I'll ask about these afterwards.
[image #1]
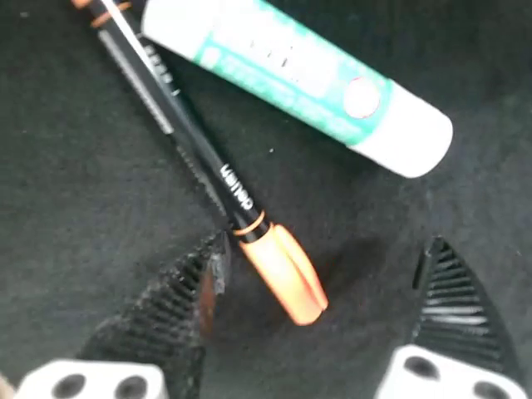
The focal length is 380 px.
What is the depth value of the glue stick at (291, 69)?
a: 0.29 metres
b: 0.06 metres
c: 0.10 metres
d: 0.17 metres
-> c
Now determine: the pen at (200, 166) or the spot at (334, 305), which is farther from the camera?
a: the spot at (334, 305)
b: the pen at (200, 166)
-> a
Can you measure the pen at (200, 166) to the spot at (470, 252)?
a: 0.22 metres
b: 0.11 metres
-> b
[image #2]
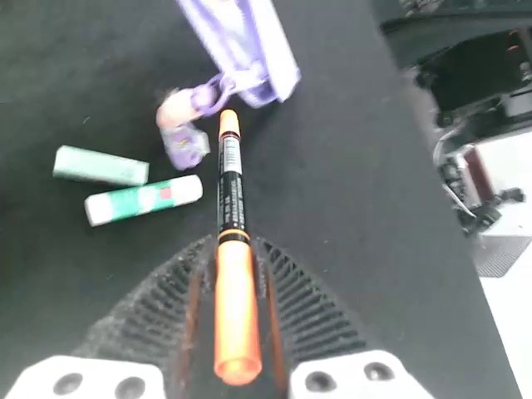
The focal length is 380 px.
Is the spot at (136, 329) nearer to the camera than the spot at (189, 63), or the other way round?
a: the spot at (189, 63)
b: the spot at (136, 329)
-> b
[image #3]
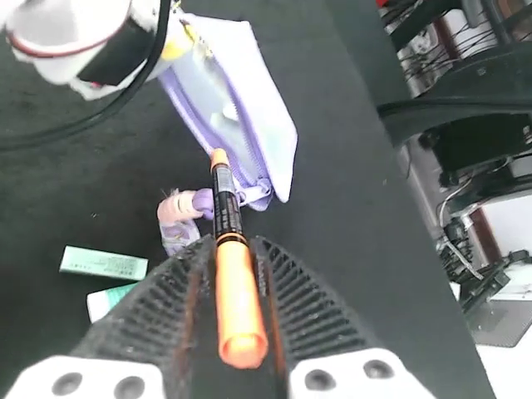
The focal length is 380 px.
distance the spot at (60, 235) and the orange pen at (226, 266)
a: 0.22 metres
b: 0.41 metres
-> a
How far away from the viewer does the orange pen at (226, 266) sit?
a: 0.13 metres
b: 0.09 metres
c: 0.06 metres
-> a
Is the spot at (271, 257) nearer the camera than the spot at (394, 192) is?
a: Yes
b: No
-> a
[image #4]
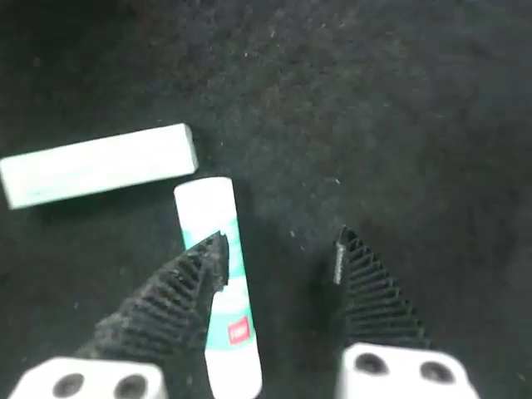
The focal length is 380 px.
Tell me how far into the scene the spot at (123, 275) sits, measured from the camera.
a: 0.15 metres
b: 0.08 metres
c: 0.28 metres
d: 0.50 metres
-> a
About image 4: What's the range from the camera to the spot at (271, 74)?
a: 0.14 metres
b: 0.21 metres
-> a
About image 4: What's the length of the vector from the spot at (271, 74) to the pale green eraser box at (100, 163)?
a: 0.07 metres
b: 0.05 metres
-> a
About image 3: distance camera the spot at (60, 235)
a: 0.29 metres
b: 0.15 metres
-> a
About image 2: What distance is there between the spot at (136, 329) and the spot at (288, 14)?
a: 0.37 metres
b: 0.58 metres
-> a
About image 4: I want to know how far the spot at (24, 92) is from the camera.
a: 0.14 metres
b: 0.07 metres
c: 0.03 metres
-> a
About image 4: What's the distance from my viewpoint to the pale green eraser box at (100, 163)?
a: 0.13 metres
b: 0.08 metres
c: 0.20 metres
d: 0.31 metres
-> a
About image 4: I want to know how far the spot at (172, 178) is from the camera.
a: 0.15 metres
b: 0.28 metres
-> a
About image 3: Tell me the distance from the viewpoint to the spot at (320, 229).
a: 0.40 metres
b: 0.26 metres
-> a
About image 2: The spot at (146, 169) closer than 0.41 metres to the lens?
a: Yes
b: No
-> a
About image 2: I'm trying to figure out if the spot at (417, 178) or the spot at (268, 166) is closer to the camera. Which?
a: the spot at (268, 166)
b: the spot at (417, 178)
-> a
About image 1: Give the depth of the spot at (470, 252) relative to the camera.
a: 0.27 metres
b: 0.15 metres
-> b
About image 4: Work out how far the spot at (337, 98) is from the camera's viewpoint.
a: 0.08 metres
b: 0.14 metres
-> b
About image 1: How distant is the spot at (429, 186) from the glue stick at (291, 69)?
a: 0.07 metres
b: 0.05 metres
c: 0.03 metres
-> a
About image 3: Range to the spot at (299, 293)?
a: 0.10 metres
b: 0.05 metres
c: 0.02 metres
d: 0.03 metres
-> a
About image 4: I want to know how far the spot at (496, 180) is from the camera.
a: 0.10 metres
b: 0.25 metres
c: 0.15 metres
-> c
